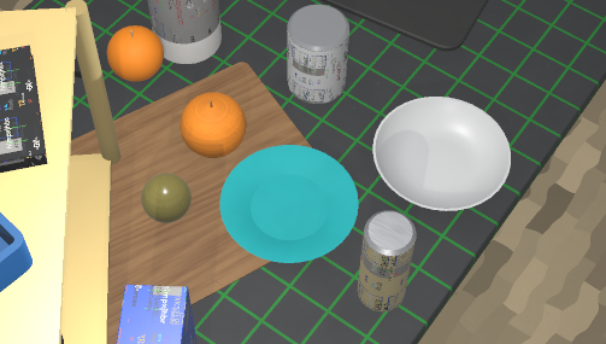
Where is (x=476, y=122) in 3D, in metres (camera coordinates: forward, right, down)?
(1.287, 0.212, -0.060)

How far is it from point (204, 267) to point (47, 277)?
1.058 feet

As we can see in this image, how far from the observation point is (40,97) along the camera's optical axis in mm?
991

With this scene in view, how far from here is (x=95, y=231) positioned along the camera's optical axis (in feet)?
3.961

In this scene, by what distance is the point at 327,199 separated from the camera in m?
1.239

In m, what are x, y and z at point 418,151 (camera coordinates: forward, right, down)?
(1.281, 0.140, -0.025)

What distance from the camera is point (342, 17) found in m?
1.258

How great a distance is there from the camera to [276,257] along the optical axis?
1185 millimetres

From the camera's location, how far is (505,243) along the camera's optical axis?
1951mm

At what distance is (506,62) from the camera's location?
4.478 feet

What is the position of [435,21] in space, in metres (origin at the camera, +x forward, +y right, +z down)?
(1.389, 0.175, -0.199)

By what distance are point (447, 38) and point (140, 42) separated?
396mm

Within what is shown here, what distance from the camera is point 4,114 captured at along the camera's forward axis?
0.961 metres

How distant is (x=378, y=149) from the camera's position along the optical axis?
1.258 metres

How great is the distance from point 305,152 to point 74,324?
1.088 ft
